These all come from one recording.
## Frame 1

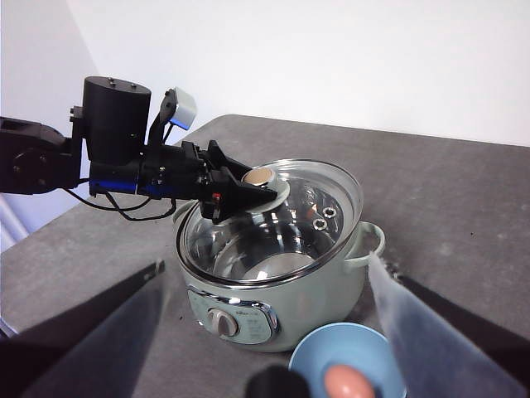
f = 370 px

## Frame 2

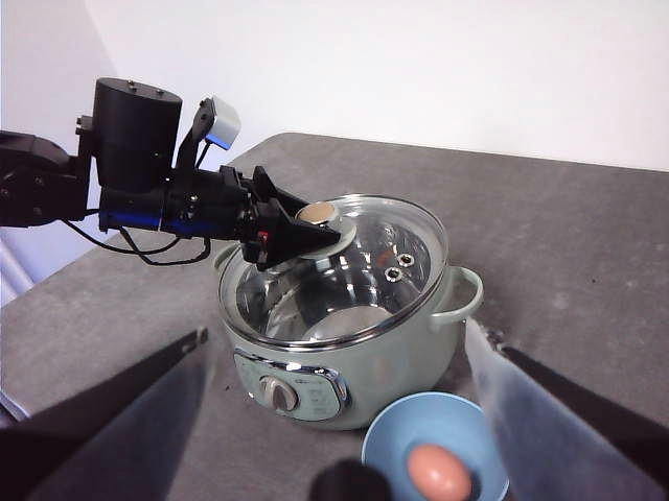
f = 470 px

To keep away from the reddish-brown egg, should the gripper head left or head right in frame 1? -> left
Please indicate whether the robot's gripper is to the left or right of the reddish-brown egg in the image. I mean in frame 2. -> left
